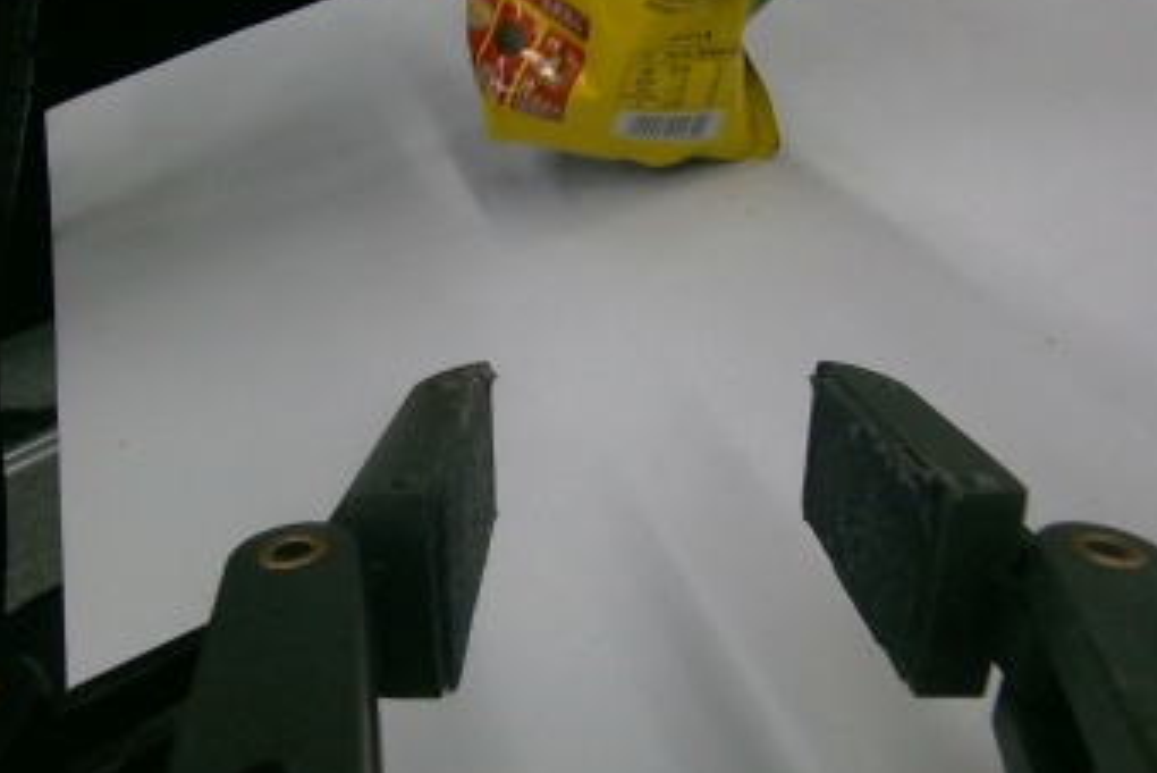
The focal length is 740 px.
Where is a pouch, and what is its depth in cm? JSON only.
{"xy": [624, 62], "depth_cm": 21.1}
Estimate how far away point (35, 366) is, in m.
1.23
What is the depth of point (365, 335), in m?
0.23
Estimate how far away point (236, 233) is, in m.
0.28
